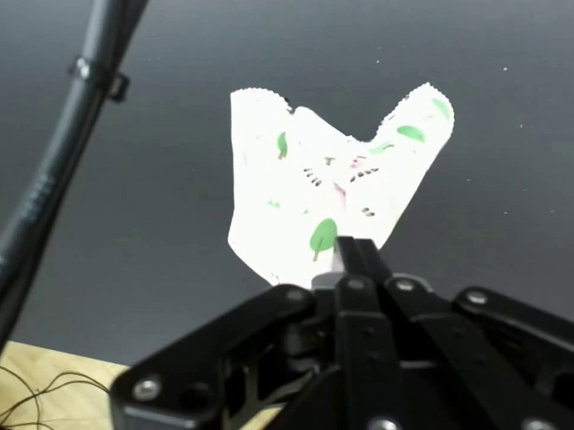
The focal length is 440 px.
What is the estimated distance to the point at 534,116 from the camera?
0.446 m

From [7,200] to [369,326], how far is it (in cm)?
65.9

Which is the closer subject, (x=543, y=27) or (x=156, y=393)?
(x=156, y=393)

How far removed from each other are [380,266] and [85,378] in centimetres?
240.7

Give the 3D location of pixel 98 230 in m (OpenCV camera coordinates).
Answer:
(-0.260, 0.021, 0.600)

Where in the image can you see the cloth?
[323,179]

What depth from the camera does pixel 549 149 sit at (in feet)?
1.496

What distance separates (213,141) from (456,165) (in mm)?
275

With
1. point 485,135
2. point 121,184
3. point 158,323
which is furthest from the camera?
point 158,323

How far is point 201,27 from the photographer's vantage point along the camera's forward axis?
1.538 feet

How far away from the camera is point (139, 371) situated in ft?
0.294

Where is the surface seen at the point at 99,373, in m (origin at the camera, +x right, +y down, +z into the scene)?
(-0.923, 0.782, 2.138)

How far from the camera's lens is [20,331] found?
28.08 inches

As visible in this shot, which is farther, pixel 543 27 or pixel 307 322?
pixel 543 27

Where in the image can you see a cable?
(42, 196)

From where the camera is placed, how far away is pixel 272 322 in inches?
4.25

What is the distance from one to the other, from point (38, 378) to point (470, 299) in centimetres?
260.7

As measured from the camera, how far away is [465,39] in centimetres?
43.0

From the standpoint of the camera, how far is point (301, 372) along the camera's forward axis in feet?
0.404
